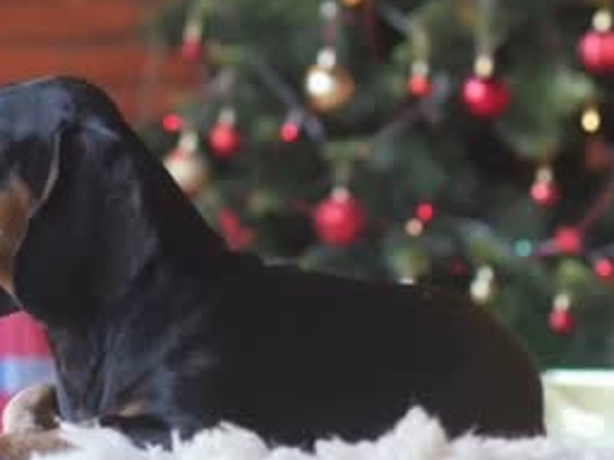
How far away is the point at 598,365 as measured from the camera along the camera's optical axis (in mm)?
3034

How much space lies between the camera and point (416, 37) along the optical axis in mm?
3120

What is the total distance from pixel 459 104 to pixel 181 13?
493mm

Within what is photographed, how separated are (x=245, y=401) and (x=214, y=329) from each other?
5 cm

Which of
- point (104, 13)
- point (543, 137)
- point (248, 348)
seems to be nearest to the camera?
point (248, 348)

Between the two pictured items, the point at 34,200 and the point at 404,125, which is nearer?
the point at 34,200

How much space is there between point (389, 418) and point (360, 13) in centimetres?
181

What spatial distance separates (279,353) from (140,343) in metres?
0.09

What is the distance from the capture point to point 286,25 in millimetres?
3233

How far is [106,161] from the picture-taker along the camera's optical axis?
1480 mm

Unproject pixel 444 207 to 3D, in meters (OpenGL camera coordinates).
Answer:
(0.20, 0.03, -3.17)

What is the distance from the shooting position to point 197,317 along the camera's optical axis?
57.9 inches

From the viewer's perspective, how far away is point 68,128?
1.48m

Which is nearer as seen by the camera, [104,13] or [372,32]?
[372,32]

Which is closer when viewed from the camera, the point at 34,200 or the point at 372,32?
the point at 34,200

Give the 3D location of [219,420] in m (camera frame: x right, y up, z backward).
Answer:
(-0.06, -0.12, -1.43)

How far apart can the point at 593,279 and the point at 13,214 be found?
1.64 m

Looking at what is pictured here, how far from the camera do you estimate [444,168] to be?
3.17 meters

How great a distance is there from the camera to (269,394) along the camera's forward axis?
1.45 metres

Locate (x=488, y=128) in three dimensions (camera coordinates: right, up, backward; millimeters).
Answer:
(271, 153, -3275)

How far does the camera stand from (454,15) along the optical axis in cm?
311

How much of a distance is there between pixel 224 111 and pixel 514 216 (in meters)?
0.45

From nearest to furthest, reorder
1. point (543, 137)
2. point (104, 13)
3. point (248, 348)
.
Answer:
point (248, 348) → point (543, 137) → point (104, 13)
